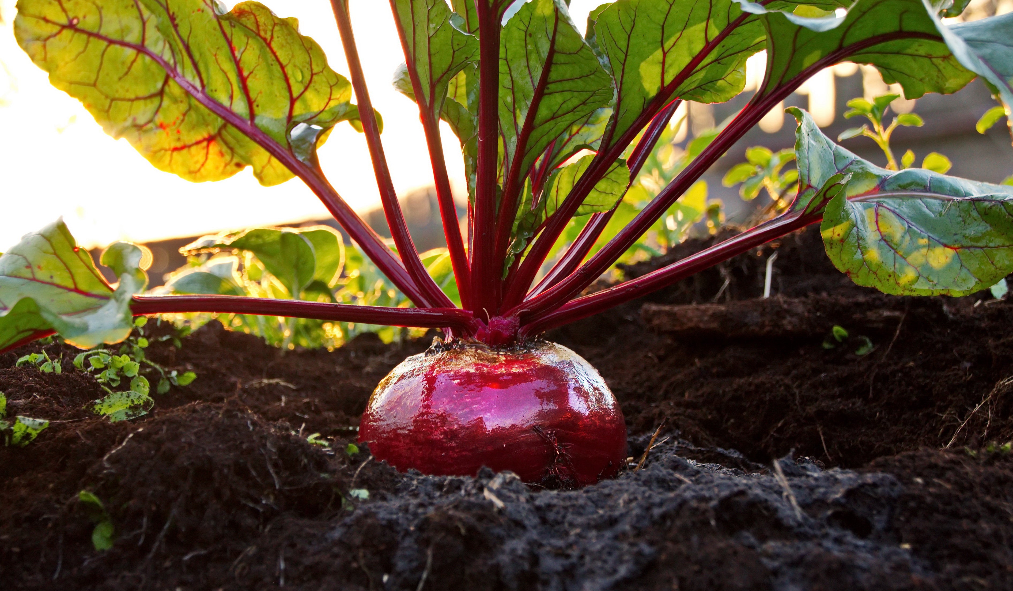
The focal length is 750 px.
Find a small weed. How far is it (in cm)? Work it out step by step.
Pixel: (130, 370)
Opposite edges: (98, 383), (196, 374)
Size in the image = √((196 - 98)² + (383 - 374)²) = 98 px
Actual size ≈ 3.2 cm
Depth = focal length × actual size / size in the image = 750 × 3.2 / 98 = 24.5 cm
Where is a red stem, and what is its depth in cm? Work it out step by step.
Pixel: (681, 187)
Opposite edges: (523, 318), (915, 32)
Size in the image = √((915 - 523)² + (318 - 32)²) = 485 px
Actual size ≈ 15.4 cm
Depth = focal length × actual size / size in the image = 750 × 15.4 / 485 = 23.8 cm
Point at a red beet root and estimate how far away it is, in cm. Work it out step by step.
Pixel: (498, 415)
Opposite edges: (367, 407), (624, 423)
Size in the image = √((624 - 367)² + (423 - 407)²) = 257 px
Actual size ≈ 7.6 cm
Depth = focal length × actual size / size in the image = 750 × 7.6 / 257 = 22.2 cm
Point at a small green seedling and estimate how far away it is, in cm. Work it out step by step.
Pixel: (886, 132)
Opposite edges: (848, 101), (946, 172)
Size in the image = √((946 - 848)² + (172 - 101)²) = 121 px
Actual size ≈ 6.0 cm
Depth = focal length × actual size / size in the image = 750 × 6.0 / 121 = 37.2 cm
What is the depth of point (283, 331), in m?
0.437
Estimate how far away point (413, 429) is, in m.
0.220
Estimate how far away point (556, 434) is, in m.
0.217
